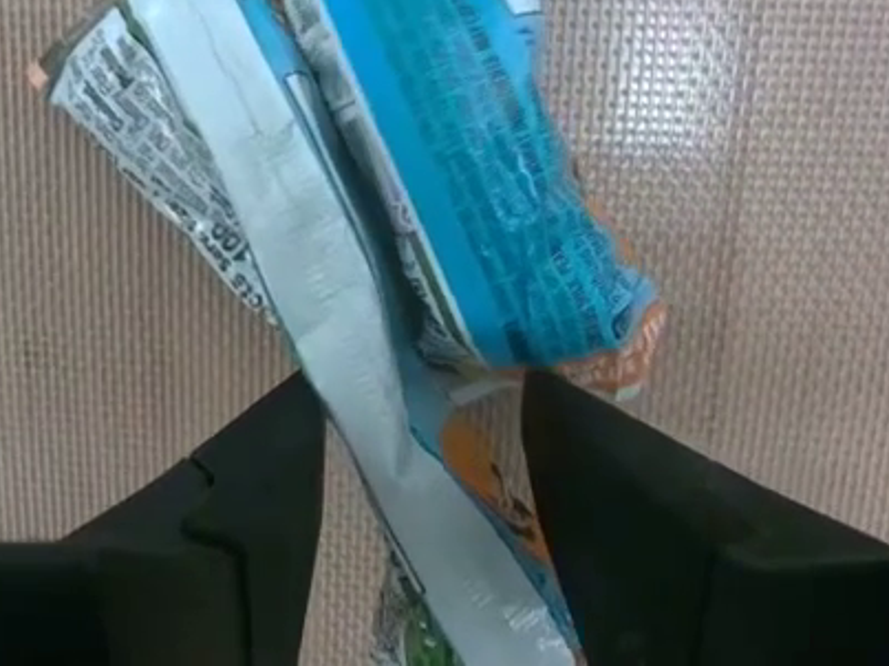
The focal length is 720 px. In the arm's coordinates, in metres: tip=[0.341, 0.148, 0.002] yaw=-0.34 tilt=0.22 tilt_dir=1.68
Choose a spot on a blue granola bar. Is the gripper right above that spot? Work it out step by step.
Blue granola bar: pixel (479, 137)
Where the gripper would land: (425, 393)
Gap right in the picture ≈ 0.007 m
Gap up in the picture ≈ 0.038 m
Picture right, in the arm's axes = (cos(yaw), sin(yaw)) = (cos(-0.34), sin(-0.34)) = (0.943, -0.333)
Picture up, in the arm's axes = (-sin(yaw), cos(yaw)) = (0.333, 0.943)
Move = gap right * picture right + gap up * picture up = 0.007 * (0.943, -0.333) + 0.038 * (0.333, 0.943) = (0.019, 0.034) m
Target = tip + move = (0.341, 0.148) + (0.019, 0.034) = (0.360, 0.182) m
Distance to move = sqrt(0.019^2 + 0.034^2) = 0.039 m
Lined up (within 0.02 m)? 0.039 >= 0.02, so no
